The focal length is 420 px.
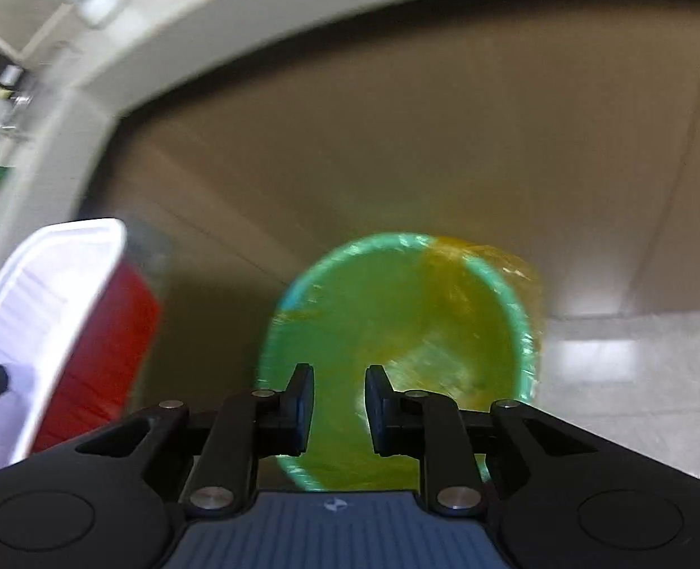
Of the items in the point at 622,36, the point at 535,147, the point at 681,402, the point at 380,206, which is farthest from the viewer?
the point at 681,402

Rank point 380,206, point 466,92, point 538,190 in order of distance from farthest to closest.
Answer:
1. point 380,206
2. point 538,190
3. point 466,92

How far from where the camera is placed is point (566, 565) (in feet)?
0.132

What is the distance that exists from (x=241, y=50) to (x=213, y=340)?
349 mm

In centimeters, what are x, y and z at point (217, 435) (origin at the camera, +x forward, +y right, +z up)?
(7.5, -2.6, -2.9)

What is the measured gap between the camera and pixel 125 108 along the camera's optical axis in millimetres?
308

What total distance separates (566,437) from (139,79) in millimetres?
341

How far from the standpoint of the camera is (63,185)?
11.72 inches

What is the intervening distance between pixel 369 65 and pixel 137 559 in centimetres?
29.1

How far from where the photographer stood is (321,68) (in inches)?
10.59

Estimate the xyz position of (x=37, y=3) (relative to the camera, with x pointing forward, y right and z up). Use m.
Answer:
(0.371, -0.447, 0.405)

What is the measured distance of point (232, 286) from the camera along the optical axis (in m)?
0.520

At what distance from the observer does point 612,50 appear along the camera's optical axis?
193mm

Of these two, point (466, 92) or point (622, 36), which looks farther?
point (466, 92)

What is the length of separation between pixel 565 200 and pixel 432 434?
37.8 cm

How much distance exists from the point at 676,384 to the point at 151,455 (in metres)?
0.954

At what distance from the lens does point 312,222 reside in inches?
20.27

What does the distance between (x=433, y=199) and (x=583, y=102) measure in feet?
0.661

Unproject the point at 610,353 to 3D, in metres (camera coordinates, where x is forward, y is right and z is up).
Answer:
(0.752, 0.548, -0.146)

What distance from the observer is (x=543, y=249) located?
19.25 inches

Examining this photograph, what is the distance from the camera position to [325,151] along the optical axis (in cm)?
37.1

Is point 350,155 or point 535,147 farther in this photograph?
point 350,155

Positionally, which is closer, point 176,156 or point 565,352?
point 176,156
